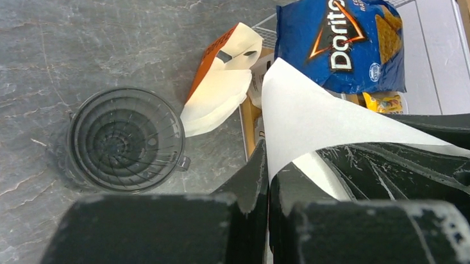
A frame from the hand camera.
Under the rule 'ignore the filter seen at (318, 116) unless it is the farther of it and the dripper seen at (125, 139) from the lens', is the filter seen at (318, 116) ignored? Yes.
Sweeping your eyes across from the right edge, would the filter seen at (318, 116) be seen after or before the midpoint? Before.
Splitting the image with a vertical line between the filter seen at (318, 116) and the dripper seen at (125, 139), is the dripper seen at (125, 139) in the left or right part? Left.
